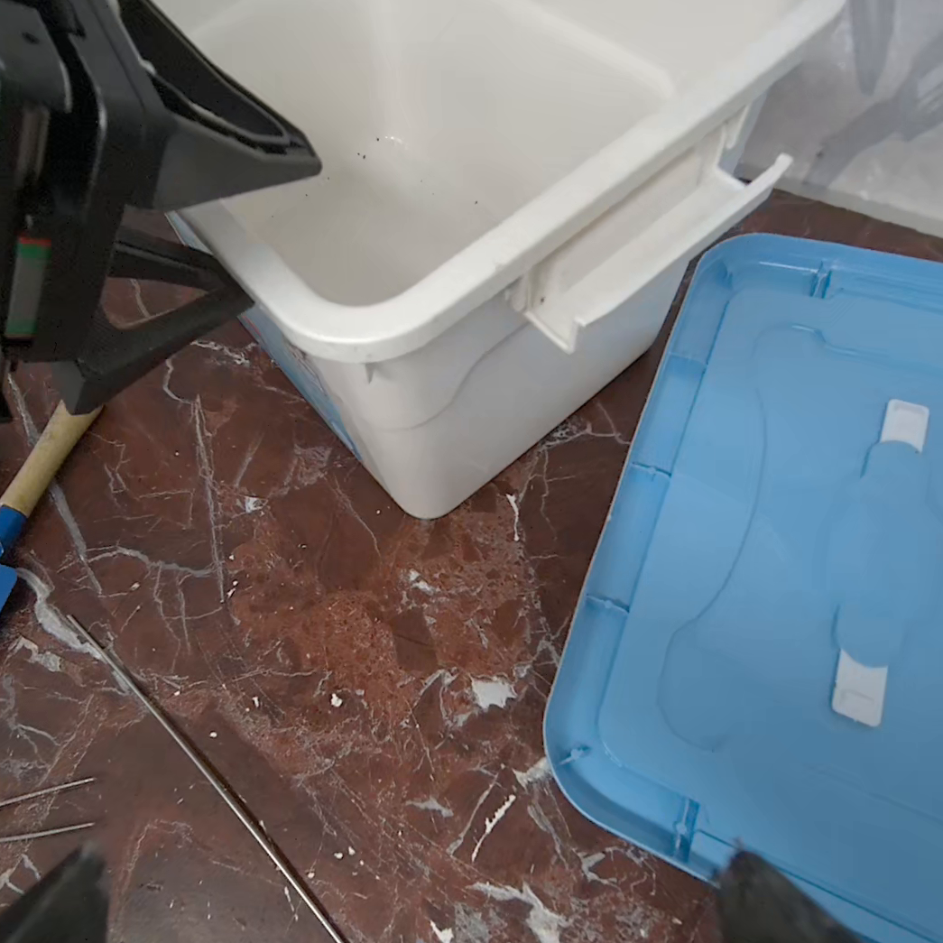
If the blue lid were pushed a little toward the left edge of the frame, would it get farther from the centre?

no

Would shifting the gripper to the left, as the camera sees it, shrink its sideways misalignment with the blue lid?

no

